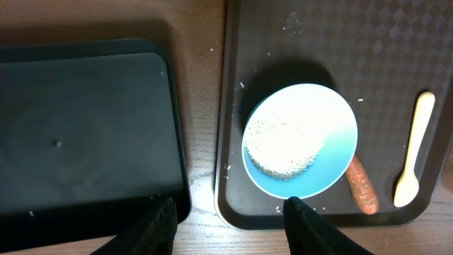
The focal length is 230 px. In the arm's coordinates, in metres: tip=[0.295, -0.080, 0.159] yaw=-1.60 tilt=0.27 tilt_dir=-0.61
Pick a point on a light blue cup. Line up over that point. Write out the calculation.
Light blue cup: at (310, 102)
Spot straight below the gripper: (204, 123)
Gap right in the picture ≈ 0.112 m
Gap up in the picture ≈ 0.026 m
Picture right, in the arm's axes = (cos(yaw), sin(yaw)) = (cos(-1.60), sin(-1.60)) = (-0.029, -1.000)
Picture up, in the arm's axes = (-sin(yaw), cos(yaw)) = (1.000, -0.029)
Move = gap right × picture right + gap up × picture up = 0.112 × (-0.029, -1.000) + 0.026 × (1.000, -0.029) = (0.023, -0.113) m
New position = tip + move = (0.295, -0.080) + (0.023, -0.113) = (0.318, -0.193) m
Length of the move = √(0.023² + (-0.113)²) = 0.115 m
Lined up already (within 0.02 m)? 0.115 ≥ 0.02, so no
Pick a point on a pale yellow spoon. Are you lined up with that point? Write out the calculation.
Pale yellow spoon: at (408, 183)
Spot straight below the gripper: (204, 123)
Gap right in the picture ≈ 0.271 m
Gap up in the picture ≈ -0.084 m
Picture right, in the arm's axes = (cos(yaw), sin(yaw)) = (cos(-1.60), sin(-1.60)) = (-0.029, -1.000)
Picture up, in the arm's axes = (-sin(yaw), cos(yaw)) = (1.000, -0.029)
Move = gap right × picture right + gap up × picture up = 0.271 × (-0.029, -1.000) + (-0.084) × (1.000, -0.029) = (-0.092, -0.269) m
New position = tip + move = (0.295, -0.080) + (-0.092, -0.269) = (0.203, -0.349) m
Length of the move = √((-0.092)² + (-0.269)²) = 0.284 m
Lined up (within 0.02 m)? 0.284 ≥ 0.02, so no
